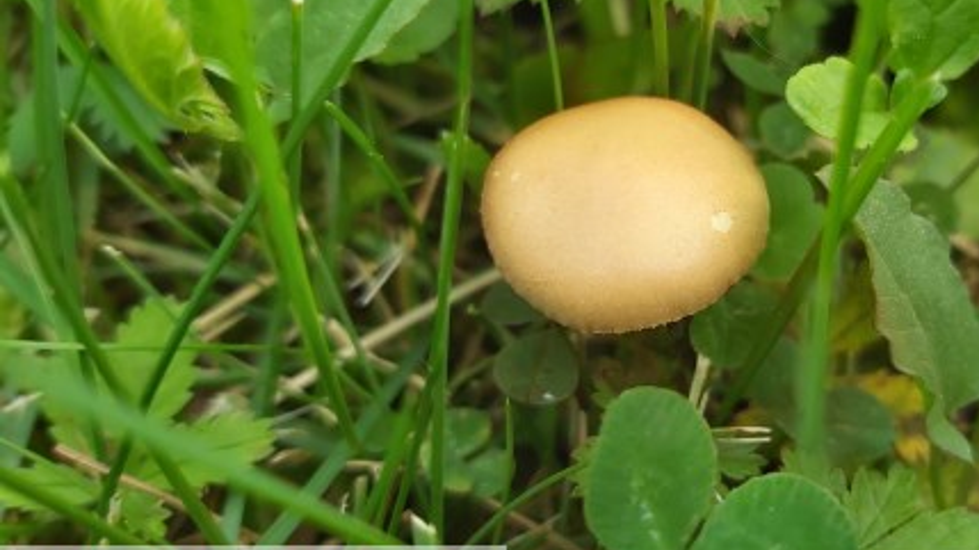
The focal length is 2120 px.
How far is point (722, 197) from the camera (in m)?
0.25
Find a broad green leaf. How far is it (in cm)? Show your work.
Location: (925, 306)
Edge pixels: (877, 183), (959, 450)
Size in the image = sqrt((959 - 877)^2 + (450 - 183)^2) = 279 px
Physical size ≈ 3.2 cm
Distance = focal length * physical size / size in the image = 2120 * 3.2 / 279 = 24.3 cm
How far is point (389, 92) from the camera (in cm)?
30.8
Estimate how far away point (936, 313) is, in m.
0.24
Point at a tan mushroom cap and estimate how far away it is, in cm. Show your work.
Location: (624, 213)
Edge pixels: (482, 222), (767, 204)
Size in the image = sqrt((767 - 482)^2 + (222 - 204)^2) = 286 px
Physical size ≈ 3.3 cm
Distance = focal length * physical size / size in the image = 2120 * 3.3 / 286 = 24.5 cm
